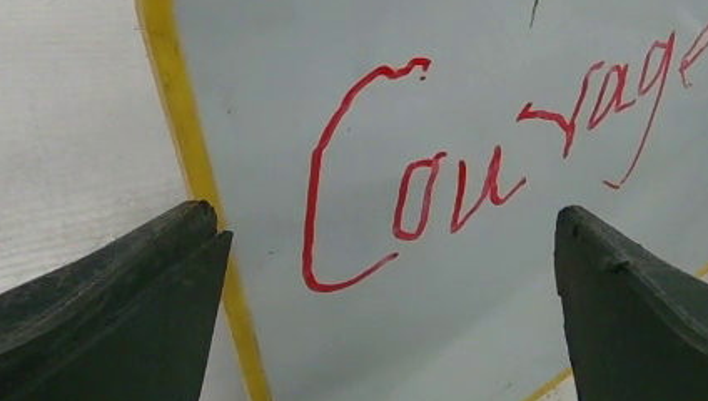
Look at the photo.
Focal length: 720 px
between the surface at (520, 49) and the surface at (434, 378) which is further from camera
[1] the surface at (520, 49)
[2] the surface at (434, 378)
2

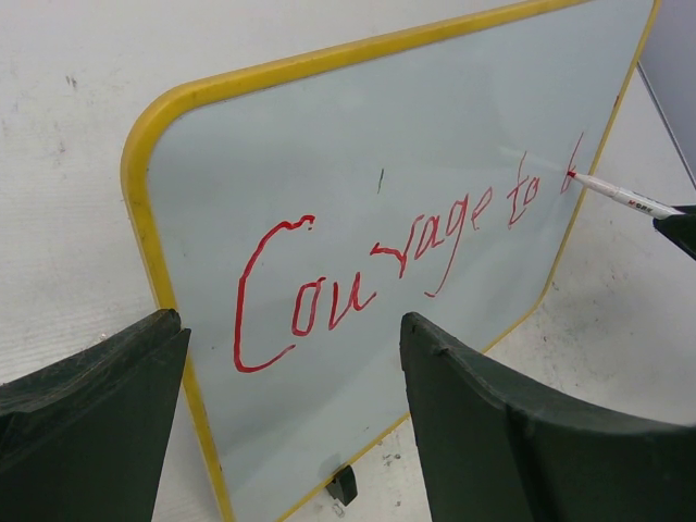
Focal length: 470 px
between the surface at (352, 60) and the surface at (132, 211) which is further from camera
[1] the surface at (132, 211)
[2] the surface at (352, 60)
2

